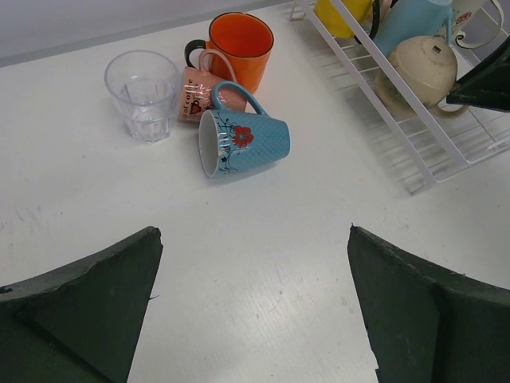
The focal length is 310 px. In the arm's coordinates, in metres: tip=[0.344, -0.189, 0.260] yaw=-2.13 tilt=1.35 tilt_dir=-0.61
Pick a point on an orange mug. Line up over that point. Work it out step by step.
Orange mug: at (240, 35)
Spot straight below the gripper: (215, 301)
Gap right in the picture: about 0.006 m
Gap up in the picture: about 0.364 m
Picture right, in the arm's axes = (cos(yaw), sin(yaw)) = (cos(-2.13), sin(-2.13)) = (-0.531, -0.848)
Picture up, in the arm's axes = (-sin(yaw), cos(yaw)) = (0.848, -0.531)
Move = gap right * picture right + gap up * picture up = 0.006 * (-0.531, -0.848) + 0.364 * (0.848, -0.531) = (0.305, -0.198) m
New position = tip + move = (0.344, -0.189) + (0.305, -0.198) = (0.649, -0.387) m
Distance to move = sqrt(0.305^2 + (-0.198)^2) = 0.364 m
Lined up to begin with (within 0.02 m)? 0.364 >= 0.02, so no
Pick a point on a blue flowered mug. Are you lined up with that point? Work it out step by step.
Blue flowered mug: at (237, 141)
Spot straight below the gripper: (215, 301)
Gap right in the picture: about 0.008 m
Gap up in the picture: about 0.166 m
Picture right, in the arm's axes = (cos(yaw), sin(yaw)) = (cos(-2.13), sin(-2.13)) = (-0.531, -0.848)
Picture up, in the arm's axes = (-sin(yaw), cos(yaw)) = (0.848, -0.531)
Move = gap right * picture right + gap up * picture up = 0.008 * (-0.531, -0.848) + 0.166 * (0.848, -0.531) = (0.137, -0.095) m
New position = tip + move = (0.344, -0.189) + (0.137, -0.095) = (0.481, -0.284) m
Distance to move = sqrt(0.137^2 + (-0.095)^2) = 0.167 m
Lined up (within 0.02 m)? 0.167 >= 0.02, so no
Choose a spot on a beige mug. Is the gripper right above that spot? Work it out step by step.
Beige mug: at (199, 81)
Spot straight below the gripper: (215, 301)
Gap right in the picture: about -0.043 m
Gap up in the picture: about 0.254 m
Picture right, in the arm's axes = (cos(yaw), sin(yaw)) = (cos(-2.13), sin(-2.13)) = (-0.531, -0.848)
Picture up, in the arm's axes = (-sin(yaw), cos(yaw)) = (0.848, -0.531)
Move = gap right * picture right + gap up * picture up = -0.043 * (-0.531, -0.848) + 0.254 * (0.848, -0.531) = (0.238, -0.098) m
New position = tip + move = (0.344, -0.189) + (0.238, -0.098) = (0.582, -0.287) m
Distance to move = sqrt(0.238^2 + (-0.098)^2) = 0.257 m
Lined up (within 0.02 m)? 0.257 >= 0.02, so no
